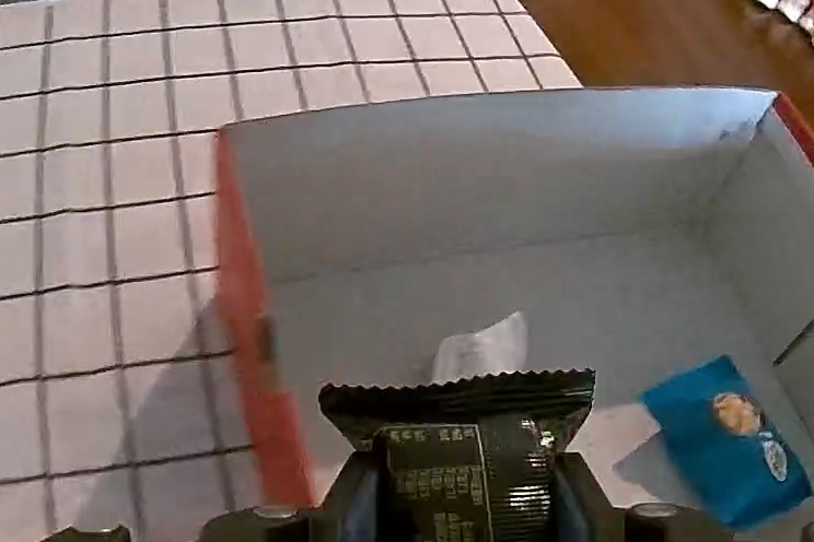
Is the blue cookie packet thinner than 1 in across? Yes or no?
No.
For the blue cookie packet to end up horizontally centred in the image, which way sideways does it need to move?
left
